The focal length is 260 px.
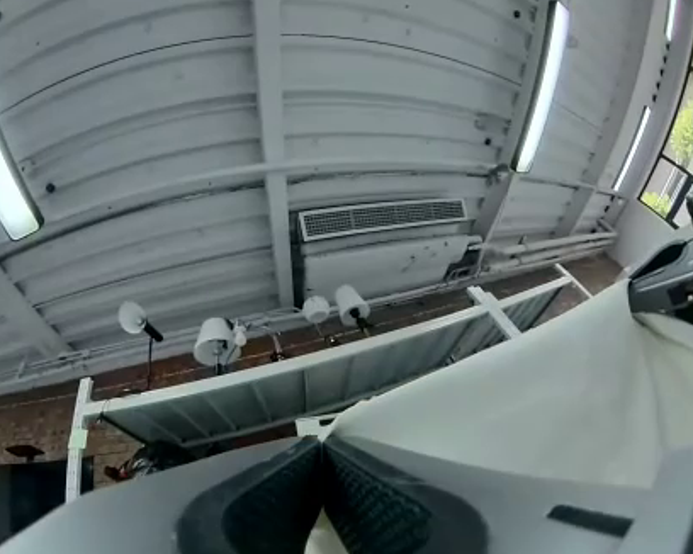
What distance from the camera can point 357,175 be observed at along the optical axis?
167.0 centimetres

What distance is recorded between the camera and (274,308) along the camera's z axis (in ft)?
6.811

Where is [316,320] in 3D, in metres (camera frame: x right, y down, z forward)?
(-0.144, 0.211, 1.230)

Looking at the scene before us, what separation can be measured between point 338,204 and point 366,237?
294 mm

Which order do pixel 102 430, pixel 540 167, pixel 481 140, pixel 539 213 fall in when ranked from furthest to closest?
1. pixel 539 213
2. pixel 540 167
3. pixel 481 140
4. pixel 102 430

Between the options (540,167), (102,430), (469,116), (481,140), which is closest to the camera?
(102,430)

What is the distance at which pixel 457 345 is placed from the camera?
151.3 cm

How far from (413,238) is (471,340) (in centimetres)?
80.8

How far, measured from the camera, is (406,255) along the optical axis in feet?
6.071

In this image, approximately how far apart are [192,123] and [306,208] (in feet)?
2.753

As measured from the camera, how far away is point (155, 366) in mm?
1426

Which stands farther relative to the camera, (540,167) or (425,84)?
(540,167)

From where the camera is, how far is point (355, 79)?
127.7 cm

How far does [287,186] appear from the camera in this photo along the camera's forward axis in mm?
1536

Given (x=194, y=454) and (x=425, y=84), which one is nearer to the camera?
(x=194, y=454)

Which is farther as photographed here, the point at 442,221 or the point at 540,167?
the point at 540,167

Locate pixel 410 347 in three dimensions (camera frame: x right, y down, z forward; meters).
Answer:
(0.322, 0.345, 1.234)

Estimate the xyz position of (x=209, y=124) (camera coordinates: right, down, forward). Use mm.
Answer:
(-671, -801, 1131)

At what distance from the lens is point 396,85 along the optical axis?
1377 mm

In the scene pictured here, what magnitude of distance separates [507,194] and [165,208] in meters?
2.495

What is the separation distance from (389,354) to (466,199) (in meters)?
1.676

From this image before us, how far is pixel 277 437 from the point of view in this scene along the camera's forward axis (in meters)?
1.188

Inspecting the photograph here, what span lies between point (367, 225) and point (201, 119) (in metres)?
1.089
